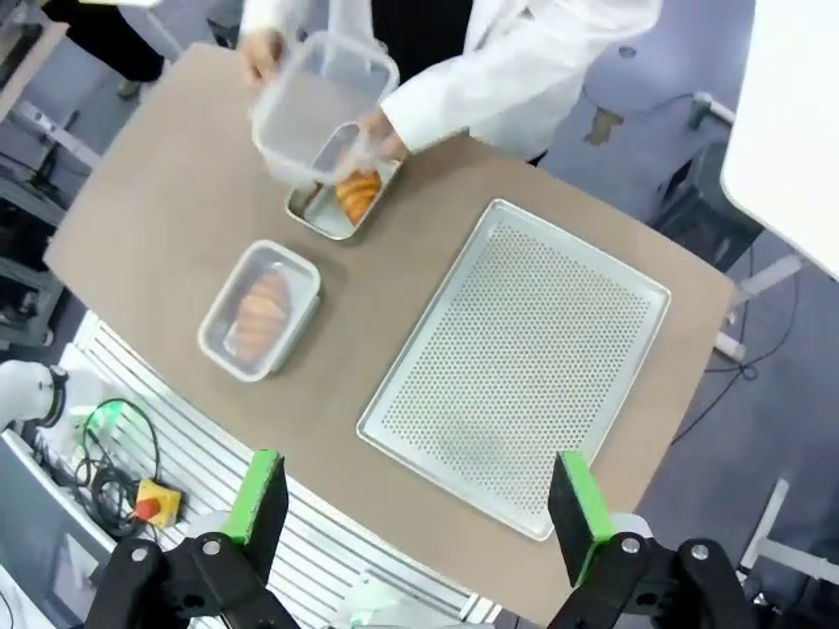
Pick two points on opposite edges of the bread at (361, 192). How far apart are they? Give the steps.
Real size ≈ 7.2 cm
Opposite edges: (342, 208), (379, 179)
Size in the image = √((379 − 342)² + (208 − 179)²) = 47 px
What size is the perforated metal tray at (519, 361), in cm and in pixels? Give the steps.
Real size ≈ 40.8 cm
Opposite edges: (447, 489), (587, 244)
Size in the image = √((587 − 447)² + (489 − 244)²) = 282 px
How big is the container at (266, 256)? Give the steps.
Real size ≈ 19.4 cm
Opposite edges: (226, 369), (296, 254)
Size in the image = √((296 − 226)² + (369 − 254)²) = 135 px
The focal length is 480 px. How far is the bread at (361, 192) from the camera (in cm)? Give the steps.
Distance = focal length × real size / size in the image = 480 × 7.2 / 47 = 73.5 cm
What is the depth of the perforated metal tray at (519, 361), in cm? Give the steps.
Distance = focal length × real size / size in the image = 480 × 40.8 / 282 = 69.4 cm
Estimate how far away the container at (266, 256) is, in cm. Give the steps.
Distance = focal length × real size / size in the image = 480 × 19.4 / 135 = 69.0 cm
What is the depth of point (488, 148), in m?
0.72
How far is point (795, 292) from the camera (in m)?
1.46
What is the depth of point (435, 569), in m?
0.61
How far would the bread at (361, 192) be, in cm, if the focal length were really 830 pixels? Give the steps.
Distance = focal length × real size / size in the image = 830 × 7.2 / 47 = 127.1 cm
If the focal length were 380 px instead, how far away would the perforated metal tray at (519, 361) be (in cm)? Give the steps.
Distance = focal length × real size / size in the image = 380 × 40.8 / 282 = 55.0 cm
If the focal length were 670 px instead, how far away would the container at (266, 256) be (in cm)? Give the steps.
Distance = focal length × real size / size in the image = 670 × 19.4 / 135 = 96.3 cm
